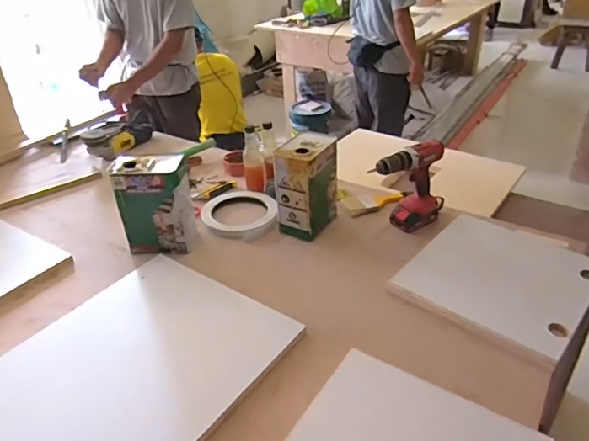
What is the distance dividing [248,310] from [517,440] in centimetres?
51.5

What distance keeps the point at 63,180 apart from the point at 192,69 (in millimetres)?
888

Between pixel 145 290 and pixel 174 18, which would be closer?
pixel 145 290

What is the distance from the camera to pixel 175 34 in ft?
6.444

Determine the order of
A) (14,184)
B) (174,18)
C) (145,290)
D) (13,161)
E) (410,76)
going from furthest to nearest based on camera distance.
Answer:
(410,76)
(174,18)
(13,161)
(14,184)
(145,290)

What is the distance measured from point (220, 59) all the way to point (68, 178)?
1.535 m

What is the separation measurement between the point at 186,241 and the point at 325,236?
34.6 centimetres

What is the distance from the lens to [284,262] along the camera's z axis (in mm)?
1161

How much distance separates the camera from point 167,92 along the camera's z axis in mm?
2082

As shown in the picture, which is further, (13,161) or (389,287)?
(13,161)

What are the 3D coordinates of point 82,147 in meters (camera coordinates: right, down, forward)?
(-0.762, -0.261, 1.706)

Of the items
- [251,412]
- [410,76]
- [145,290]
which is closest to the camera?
[251,412]

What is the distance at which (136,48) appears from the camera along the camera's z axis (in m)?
2.036

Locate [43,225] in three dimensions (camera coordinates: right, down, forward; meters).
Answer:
(-0.677, 0.015, 1.283)

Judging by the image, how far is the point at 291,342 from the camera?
89.1 centimetres

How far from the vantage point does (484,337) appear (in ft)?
2.938

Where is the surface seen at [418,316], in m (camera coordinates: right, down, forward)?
(0.256, 0.198, 0.975)

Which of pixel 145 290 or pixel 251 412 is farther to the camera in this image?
pixel 145 290

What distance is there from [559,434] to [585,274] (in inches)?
36.33

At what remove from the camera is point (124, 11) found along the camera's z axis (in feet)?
6.542

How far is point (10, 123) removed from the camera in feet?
5.652

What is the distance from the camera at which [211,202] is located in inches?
51.88

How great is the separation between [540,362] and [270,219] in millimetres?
691
